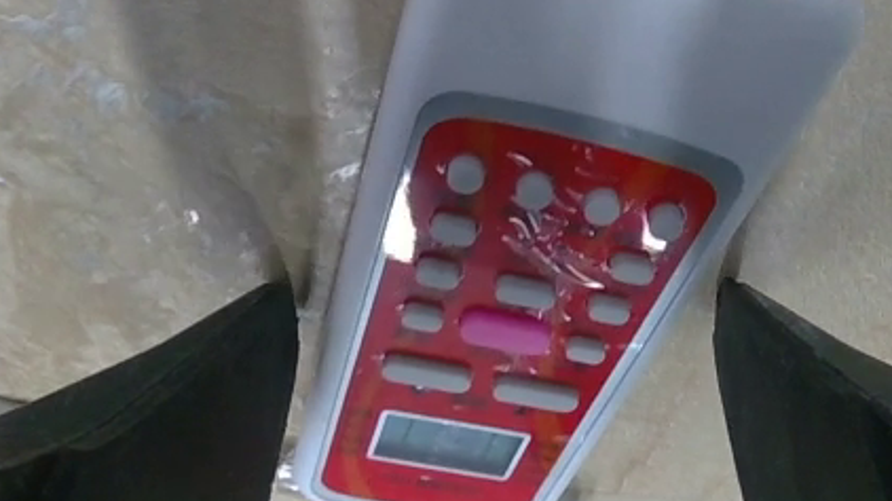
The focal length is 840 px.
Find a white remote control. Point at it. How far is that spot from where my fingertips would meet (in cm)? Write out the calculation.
Where the fingertips would meet: at (505, 303), depth ≈ 14.9 cm
White remote control: at (620, 43), depth ≈ 9.8 cm
Ahead = object depth - fingertip depth = 9.8 - 14.9 = -5.1 cm
Right of the fingertips ≈ 1.4 cm
Down from the fingertips ≈ -3.7 cm
Distance = sqrt(ahead^2 + right^2 + down^2) = sqrt((-5.1)^2 + 1.4^2 + (-3.7)^2) = 6.5 cm
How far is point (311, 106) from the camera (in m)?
0.124
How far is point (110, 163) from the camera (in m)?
0.131
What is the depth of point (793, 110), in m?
0.105
